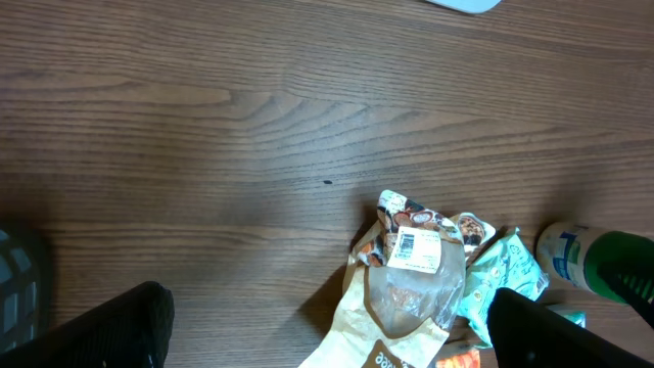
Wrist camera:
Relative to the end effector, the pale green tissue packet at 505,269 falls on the right.
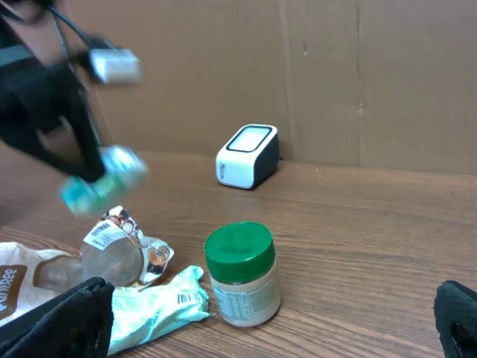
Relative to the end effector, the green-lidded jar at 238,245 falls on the left.
